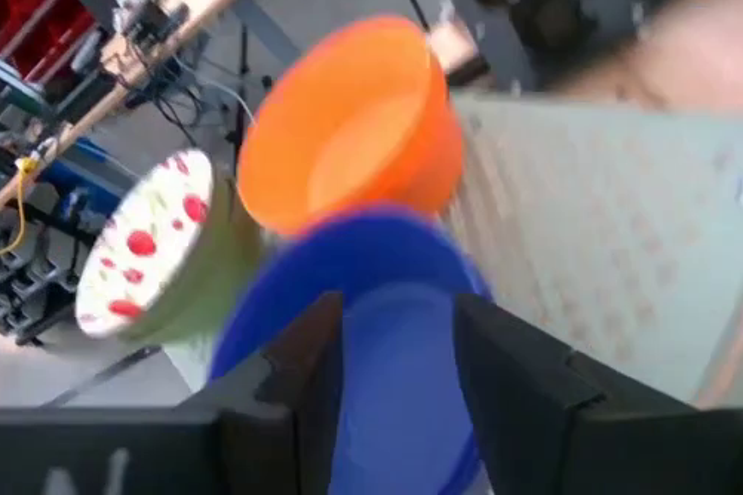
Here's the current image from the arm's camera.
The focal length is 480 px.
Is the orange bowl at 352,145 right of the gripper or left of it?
Left

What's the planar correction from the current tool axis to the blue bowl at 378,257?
Left: 0.2 centimeters, then down: 2.5 centimeters

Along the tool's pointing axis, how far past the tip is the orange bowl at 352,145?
About 16.3 centimeters

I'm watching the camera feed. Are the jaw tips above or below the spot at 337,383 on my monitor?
Above

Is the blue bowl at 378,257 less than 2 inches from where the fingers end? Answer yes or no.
No

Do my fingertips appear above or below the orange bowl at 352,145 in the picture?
Below

